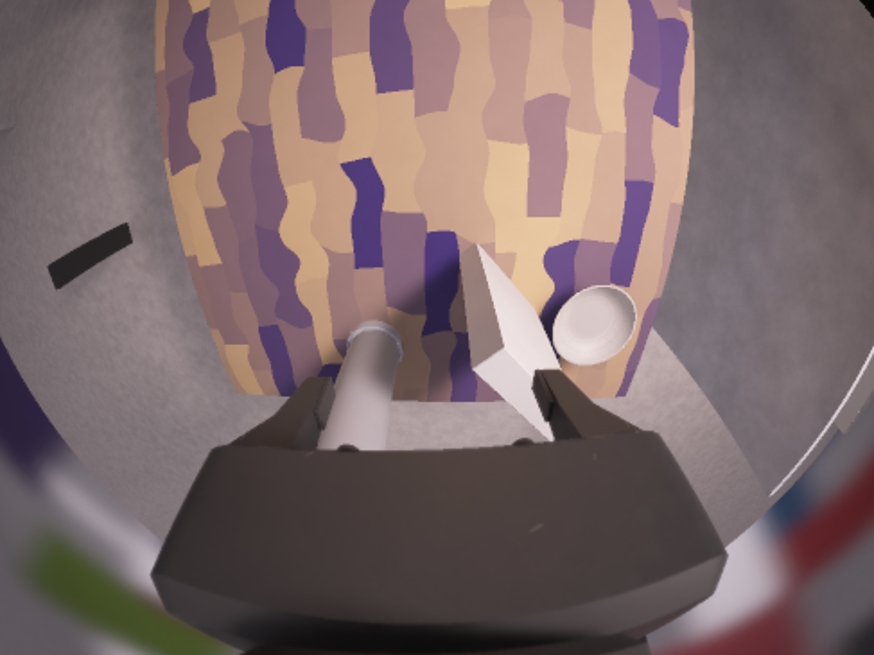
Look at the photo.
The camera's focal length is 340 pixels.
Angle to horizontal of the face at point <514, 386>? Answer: Around 0 deg
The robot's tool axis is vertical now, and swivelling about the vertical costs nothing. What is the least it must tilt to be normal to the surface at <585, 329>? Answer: Around 1 deg
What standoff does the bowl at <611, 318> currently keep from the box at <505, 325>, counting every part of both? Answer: Around 2.3cm
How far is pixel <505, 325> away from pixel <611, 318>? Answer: Around 31.3cm
